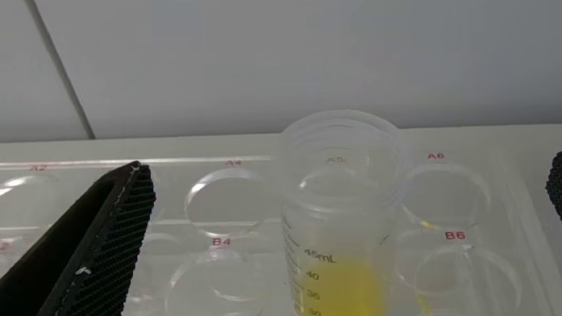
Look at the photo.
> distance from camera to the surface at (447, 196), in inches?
7.0 in
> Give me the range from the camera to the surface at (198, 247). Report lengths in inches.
9.5 in
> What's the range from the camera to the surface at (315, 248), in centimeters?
11.8 cm
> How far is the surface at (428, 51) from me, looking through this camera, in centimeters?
28.6 cm
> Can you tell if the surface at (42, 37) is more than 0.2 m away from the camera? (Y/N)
Y
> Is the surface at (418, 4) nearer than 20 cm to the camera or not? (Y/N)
N
